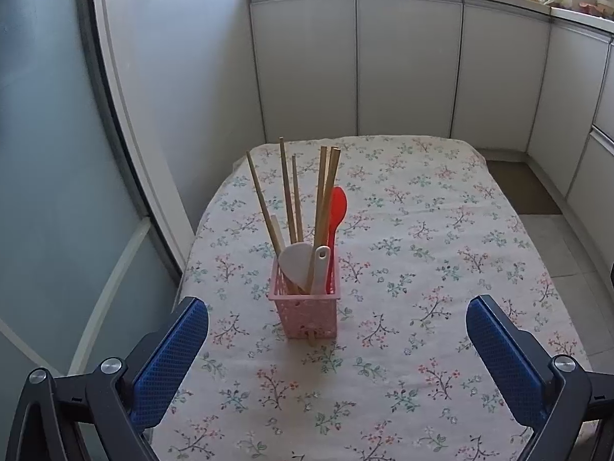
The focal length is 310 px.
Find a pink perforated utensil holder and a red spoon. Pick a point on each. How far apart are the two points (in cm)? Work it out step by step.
Pink perforated utensil holder: at (307, 316), depth ≈ 35.2 cm
Red spoon: at (337, 197), depth ≈ 36.7 cm
Offset in the image plane ≈ 14.5 cm
Depth offset = 36.7 - 35.2 = 1.5 cm
Distance = sqrt(offset in the image plane^2 + depth offset^2) = sqrt(14.5^2 + 1.5^2) = 14.6 cm
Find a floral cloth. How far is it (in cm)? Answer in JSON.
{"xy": [391, 411], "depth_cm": 30.6}
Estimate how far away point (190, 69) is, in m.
0.67
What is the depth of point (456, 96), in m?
1.16
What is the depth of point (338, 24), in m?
1.02
